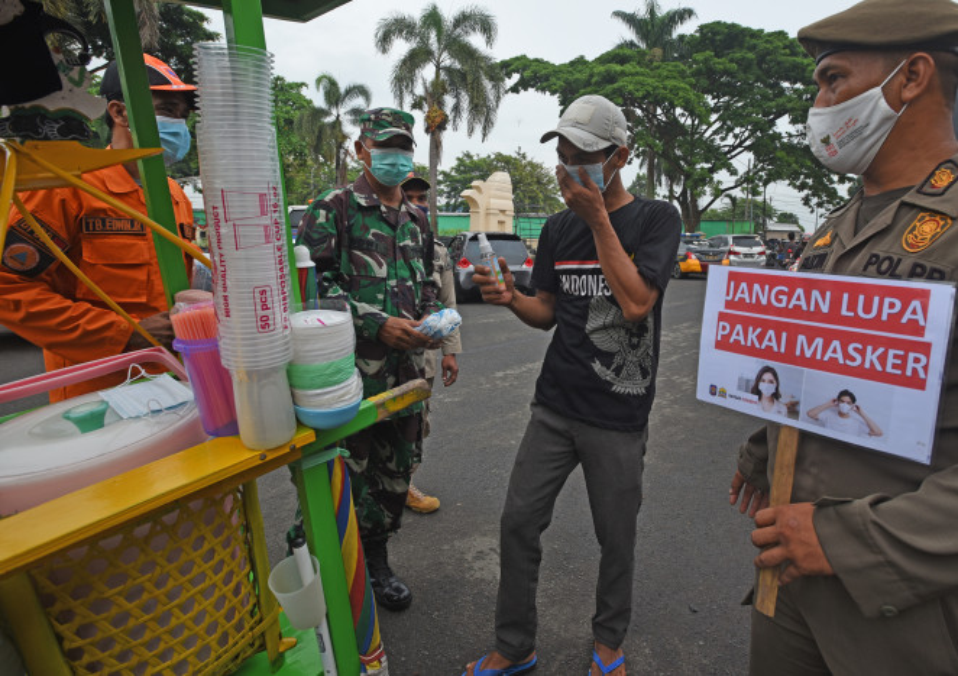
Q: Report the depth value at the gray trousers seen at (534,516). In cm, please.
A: 194.5 cm
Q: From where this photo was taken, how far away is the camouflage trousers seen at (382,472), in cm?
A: 234.6 cm
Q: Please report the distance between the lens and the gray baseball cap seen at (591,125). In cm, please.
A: 189.9 cm
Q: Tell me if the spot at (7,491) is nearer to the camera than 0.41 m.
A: no
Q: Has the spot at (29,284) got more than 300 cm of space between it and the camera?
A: no
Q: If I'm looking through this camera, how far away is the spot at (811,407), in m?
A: 1.227 m
